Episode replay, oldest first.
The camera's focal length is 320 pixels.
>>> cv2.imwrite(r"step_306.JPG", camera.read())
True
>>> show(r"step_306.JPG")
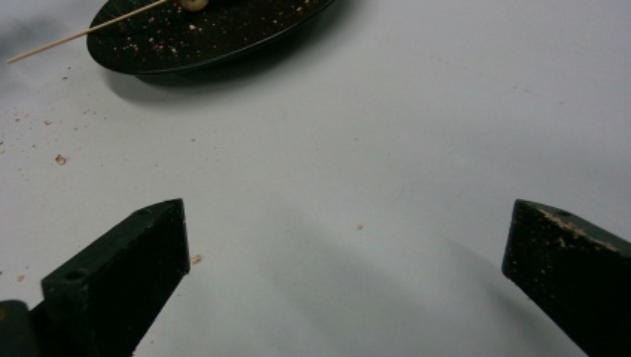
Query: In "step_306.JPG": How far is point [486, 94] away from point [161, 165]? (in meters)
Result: 0.168m
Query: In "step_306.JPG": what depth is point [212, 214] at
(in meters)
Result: 0.145m
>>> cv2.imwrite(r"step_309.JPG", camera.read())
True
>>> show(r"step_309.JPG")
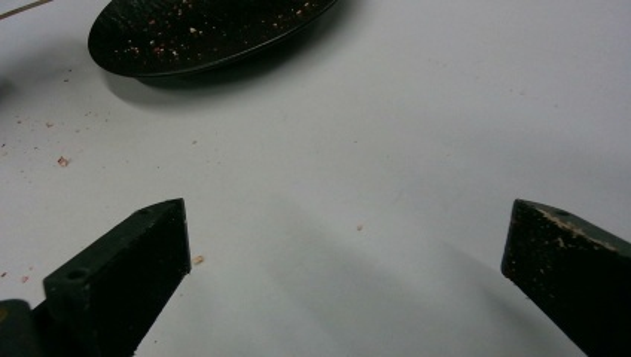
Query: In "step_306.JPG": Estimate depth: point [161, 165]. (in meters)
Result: 0.171m
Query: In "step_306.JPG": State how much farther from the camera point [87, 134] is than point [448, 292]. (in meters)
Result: 0.095m
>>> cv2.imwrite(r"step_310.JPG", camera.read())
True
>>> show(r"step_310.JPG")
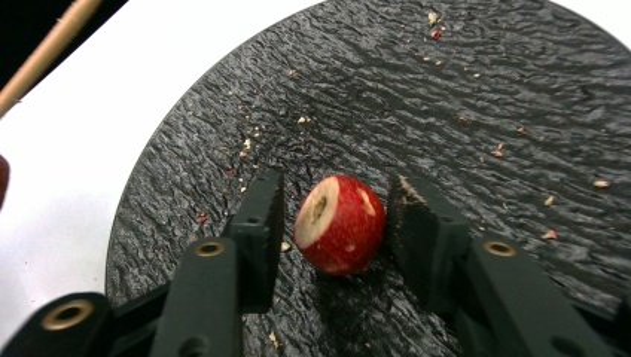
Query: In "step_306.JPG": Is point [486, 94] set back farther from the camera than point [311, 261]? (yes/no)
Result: yes
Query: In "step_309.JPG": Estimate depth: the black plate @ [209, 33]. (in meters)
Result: 0.231m
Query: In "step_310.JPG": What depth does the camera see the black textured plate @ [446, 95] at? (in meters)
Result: 0.129m
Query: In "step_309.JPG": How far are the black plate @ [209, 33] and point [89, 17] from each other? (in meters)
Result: 0.182m
